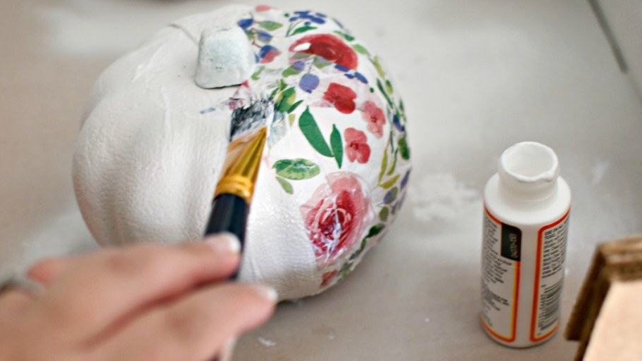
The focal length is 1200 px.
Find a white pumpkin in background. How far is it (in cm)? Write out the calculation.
Location: (298, 164)
Edges: (82, 135), (407, 155)
Span in the image = sqrt((407 - 82)^2 + (155 - 135)^2) = 326 px
Actual span: about 16.3 cm
Depth = focal length * actual span / span in the image = 1200 * 16.3 / 326 = 60.0 cm
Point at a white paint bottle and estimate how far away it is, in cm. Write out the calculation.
Location: (524, 245)
Edges: (517, 347), (531, 141)
Span in the image = sqrt((531 - 517)^2 + (347 - 141)^2) = 206 px
Actual span: about 9.7 cm
Depth = focal length * actual span / span in the image = 1200 * 9.7 / 206 = 56.5 cm
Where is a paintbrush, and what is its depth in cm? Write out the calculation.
Location: (241, 169)
Edges: (231, 278), (257, 99)
Span in the image = sqrt((257 - 231)^2 + (278 - 99)^2) = 181 px
Actual span: about 7.3 cm
Depth = focal length * actual span / span in the image = 1200 * 7.3 / 181 = 48.4 cm
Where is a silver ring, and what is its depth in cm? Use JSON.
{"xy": [20, 285], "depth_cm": 42.3}
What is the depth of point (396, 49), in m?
0.81
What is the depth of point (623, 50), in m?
0.77
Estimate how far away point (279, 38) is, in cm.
64.0
